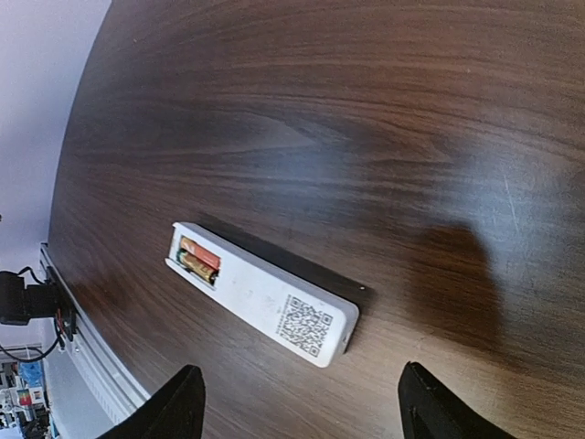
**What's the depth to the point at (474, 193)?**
About 5.3 inches

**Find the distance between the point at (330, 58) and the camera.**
About 7.2 inches

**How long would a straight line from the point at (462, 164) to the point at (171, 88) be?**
About 10.8 inches

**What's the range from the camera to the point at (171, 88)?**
About 11.0 inches

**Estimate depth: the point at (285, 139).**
About 7.7 inches

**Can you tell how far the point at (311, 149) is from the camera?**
About 7.3 inches

